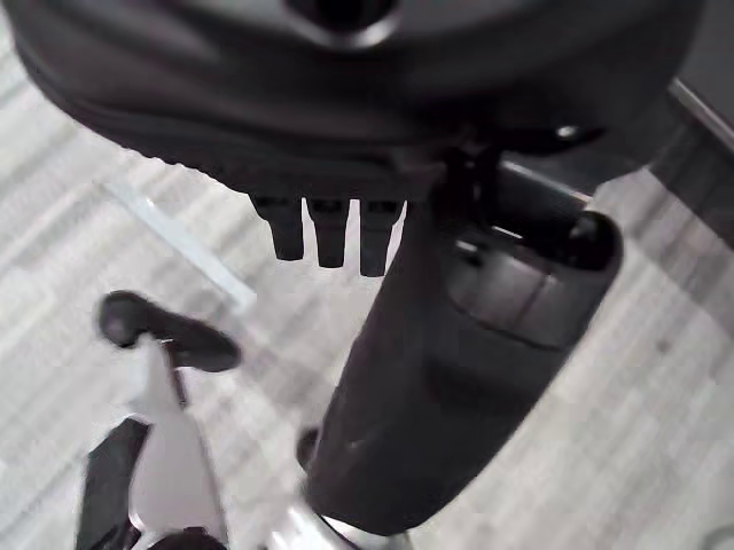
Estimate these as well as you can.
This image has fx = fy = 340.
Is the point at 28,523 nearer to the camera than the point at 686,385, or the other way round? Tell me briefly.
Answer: The point at 28,523 is nearer the lens.
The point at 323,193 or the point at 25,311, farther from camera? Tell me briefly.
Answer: The point at 25,311 is the farther one.
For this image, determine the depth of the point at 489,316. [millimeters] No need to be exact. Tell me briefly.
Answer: About 72 mm from the camera.
